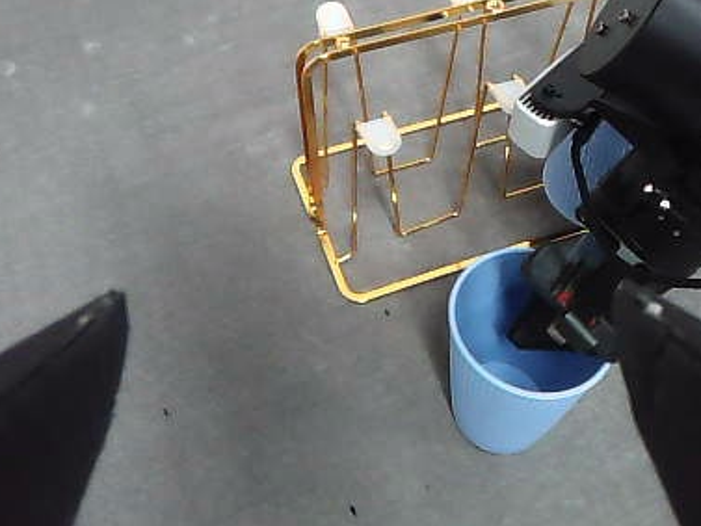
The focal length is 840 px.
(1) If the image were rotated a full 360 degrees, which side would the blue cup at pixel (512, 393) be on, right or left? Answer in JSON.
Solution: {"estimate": "right"}
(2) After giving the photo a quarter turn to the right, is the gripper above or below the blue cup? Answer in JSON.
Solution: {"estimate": "above"}
